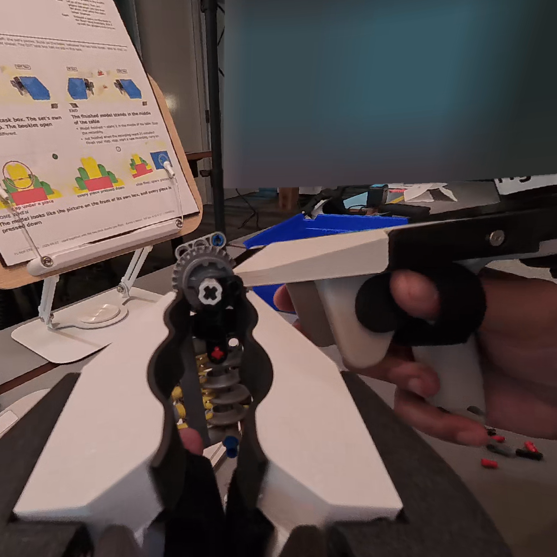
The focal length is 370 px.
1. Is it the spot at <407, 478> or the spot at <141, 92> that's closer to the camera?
The spot at <407, 478>.
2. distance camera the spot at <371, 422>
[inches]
3.2 in.
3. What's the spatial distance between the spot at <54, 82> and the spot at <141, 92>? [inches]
4.8 in.
